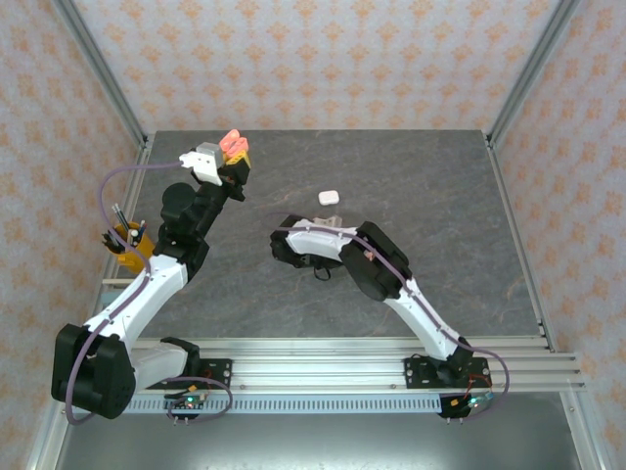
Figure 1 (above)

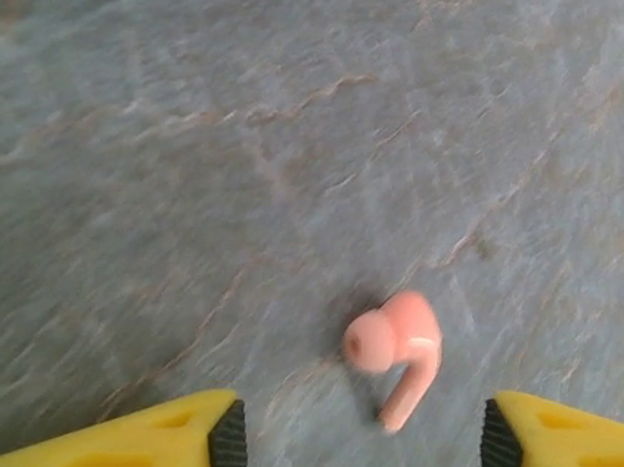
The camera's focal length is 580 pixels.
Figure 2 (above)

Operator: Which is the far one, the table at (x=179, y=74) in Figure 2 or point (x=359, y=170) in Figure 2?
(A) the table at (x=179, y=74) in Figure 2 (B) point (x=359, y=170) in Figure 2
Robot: B
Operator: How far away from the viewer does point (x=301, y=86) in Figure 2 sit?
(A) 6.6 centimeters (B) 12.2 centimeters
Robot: B
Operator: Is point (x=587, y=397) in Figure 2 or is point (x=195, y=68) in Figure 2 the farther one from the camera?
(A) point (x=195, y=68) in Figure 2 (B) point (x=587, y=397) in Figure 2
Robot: B
